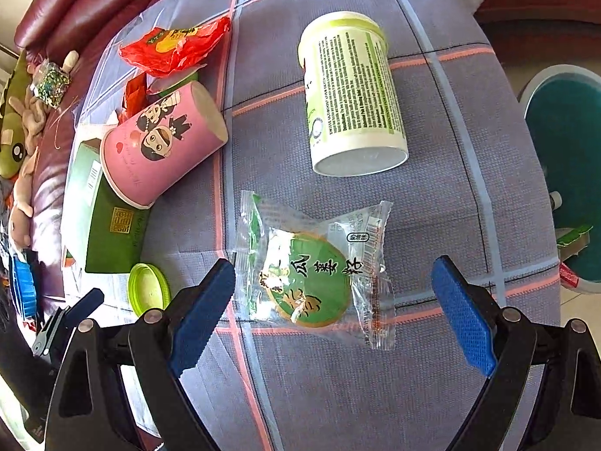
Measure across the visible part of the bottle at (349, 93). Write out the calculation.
Real span ≈ 4.7 cm
Endpoints: (305, 100), (395, 87)
Span in pixels = √((395 − 305)² + (100 − 87)²) = 91 px
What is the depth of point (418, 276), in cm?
14.0
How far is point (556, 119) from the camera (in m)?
0.261
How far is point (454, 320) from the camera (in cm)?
8.5
